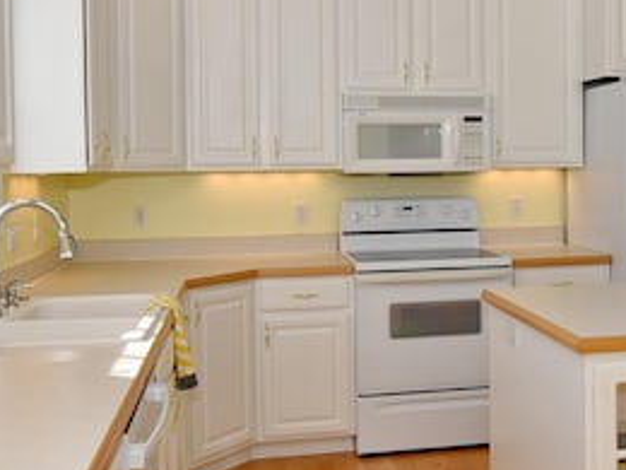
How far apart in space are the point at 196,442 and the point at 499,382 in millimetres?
1341

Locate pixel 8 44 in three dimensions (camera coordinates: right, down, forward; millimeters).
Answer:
(-628, -401, 1821)

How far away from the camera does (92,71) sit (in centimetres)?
286

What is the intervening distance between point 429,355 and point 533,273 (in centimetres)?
62

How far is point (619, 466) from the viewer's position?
221 centimetres

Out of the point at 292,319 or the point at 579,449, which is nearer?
the point at 579,449

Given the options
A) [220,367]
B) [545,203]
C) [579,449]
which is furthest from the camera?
[545,203]

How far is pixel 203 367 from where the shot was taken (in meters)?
3.56

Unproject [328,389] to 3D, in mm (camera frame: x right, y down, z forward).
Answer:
(83, 680, 3827)

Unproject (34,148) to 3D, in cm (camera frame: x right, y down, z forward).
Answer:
(-84, -27, 269)

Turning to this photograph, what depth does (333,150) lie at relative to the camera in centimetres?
395

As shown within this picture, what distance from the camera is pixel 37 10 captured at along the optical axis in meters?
2.74

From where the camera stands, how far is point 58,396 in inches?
69.6

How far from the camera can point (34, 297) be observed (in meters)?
2.96

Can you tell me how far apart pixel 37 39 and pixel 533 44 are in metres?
2.33

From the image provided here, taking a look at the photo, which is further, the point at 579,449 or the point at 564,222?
the point at 564,222

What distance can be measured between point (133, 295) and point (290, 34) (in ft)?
5.17

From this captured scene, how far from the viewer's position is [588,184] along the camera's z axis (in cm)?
408

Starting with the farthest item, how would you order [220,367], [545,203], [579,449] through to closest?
[545,203] > [220,367] > [579,449]

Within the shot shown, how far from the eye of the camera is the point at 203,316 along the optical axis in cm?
355

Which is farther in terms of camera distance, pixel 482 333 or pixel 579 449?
pixel 482 333

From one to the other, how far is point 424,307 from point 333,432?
689 millimetres

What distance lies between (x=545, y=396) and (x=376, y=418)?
59.6 inches
